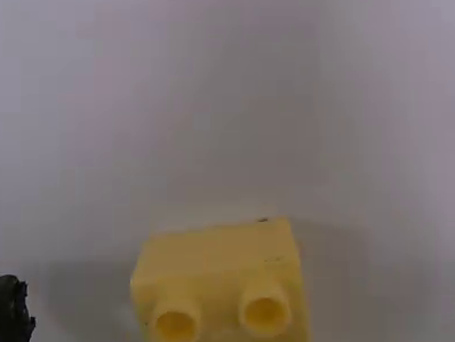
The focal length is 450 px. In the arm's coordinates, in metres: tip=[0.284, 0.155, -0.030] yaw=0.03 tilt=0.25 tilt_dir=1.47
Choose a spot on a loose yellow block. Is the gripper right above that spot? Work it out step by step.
Loose yellow block: at (216, 256)
Where the gripper would land: (244, 300)
Gap right in the image: about -0.006 m
Gap up in the image: about 0.014 m
Image right, in the arm's axes = (cos(yaw), sin(yaw)) = (cos(0.03), sin(0.03)) = (1.000, 0.030)
Image up, in the arm's axes = (-sin(yaw), cos(yaw)) = (-0.030, 1.000)
Move = gap right * image right + gap up * image up = -0.006 * (1.000, 0.030) + 0.014 * (-0.030, 1.000) = (-0.006, 0.014) m
New position = tip + move = (0.284, 0.155) + (-0.006, 0.014) = (0.278, 0.169) m
Distance to move = sqrt((-0.006)^2 + 0.014^2) = 0.015 m
Lined up (within 0.02 m)? 0.015 < 0.02, so yes
